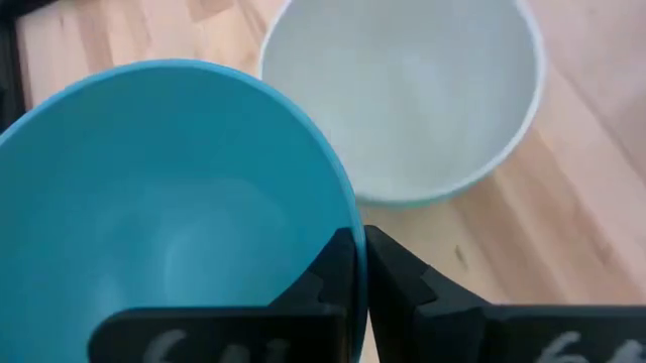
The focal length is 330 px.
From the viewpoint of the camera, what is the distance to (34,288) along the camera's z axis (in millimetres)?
127

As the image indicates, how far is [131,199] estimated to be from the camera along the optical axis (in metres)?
0.145

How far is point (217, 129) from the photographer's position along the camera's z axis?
0.133 metres

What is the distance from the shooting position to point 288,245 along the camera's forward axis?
0.464 ft

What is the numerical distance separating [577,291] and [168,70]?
0.264m

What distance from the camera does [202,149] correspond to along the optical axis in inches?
5.52

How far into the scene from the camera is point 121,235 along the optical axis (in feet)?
0.476

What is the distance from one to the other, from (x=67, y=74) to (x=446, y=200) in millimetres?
375

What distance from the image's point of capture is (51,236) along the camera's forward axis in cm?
13.2

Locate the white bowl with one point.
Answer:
(405, 91)

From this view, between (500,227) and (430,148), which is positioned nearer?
(500,227)

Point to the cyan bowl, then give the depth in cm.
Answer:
[173, 202], 15.0 cm

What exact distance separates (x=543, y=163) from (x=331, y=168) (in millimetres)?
206

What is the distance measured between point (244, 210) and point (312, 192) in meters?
0.039

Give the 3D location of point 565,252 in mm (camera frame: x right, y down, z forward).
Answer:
(161, 46, 218)

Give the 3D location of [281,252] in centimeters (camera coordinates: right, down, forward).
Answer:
(-2.0, 2.9, 14.2)

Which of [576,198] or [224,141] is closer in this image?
[224,141]

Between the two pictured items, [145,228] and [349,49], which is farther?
[349,49]

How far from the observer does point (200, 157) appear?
143mm
